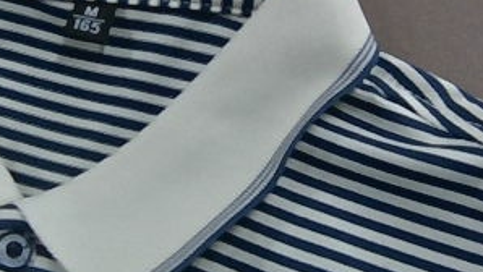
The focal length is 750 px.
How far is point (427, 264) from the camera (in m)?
0.215
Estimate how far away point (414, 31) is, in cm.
23.6
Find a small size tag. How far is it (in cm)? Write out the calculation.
Location: (89, 20)
Opposite edges: (68, 15), (111, 26)
Span in the image = √((111 - 68)² + (26 - 15)²) = 44 px
Actual span ≈ 1.4 cm
Depth = focal length × actual span / span in the image = 750 × 1.4 / 44 = 23.9 cm
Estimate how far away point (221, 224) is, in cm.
21.8
